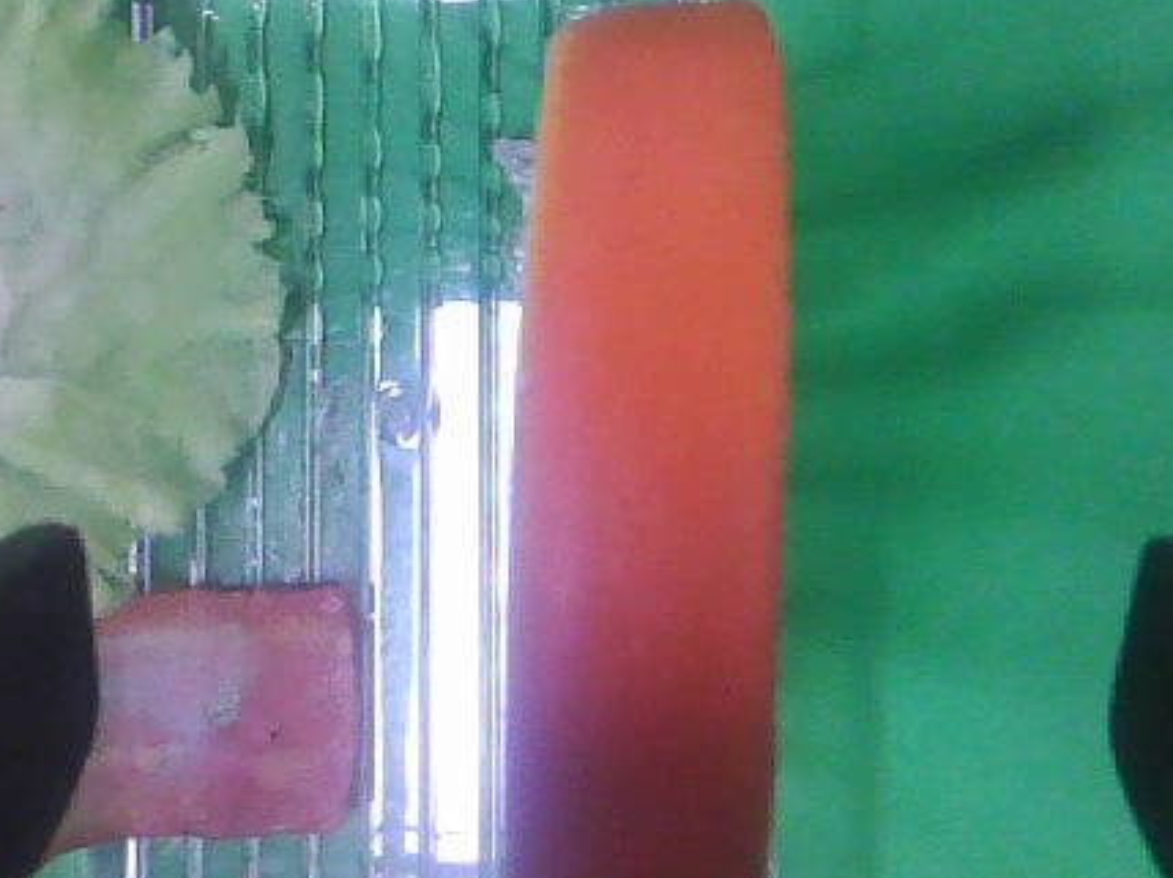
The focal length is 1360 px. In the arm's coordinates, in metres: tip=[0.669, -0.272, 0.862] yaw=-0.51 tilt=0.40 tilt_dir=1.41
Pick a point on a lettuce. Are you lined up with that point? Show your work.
Lettuce: pixel (6, 274)
Going straight down, the gripper lands at: (615, 634)
Error right in the image ≈ -0.106 m
Error up in the image ≈ 0.032 m
Image right, in the arm's axes = (cos(yaw), sin(yaw)) = (cos(-0.51), sin(-0.51)) = (0.873, -0.488)
Image up, in the arm's axes = (-sin(yaw), cos(yaw)) = (0.488, 0.873)
Move = error right * image right + error up * image up = -0.106 * (0.873, -0.488) + 0.032 * (0.488, 0.873) = (-0.077, 0.080) m
Target = tip + move = (0.669, -0.272) + (-0.077, 0.080) = (0.592, -0.192) m
Length of the move = sqrt((-0.077)^2 + 0.080^2) = 0.111 m
Lined up (within 0.02 m)? 0.111 >= 0.02, so no
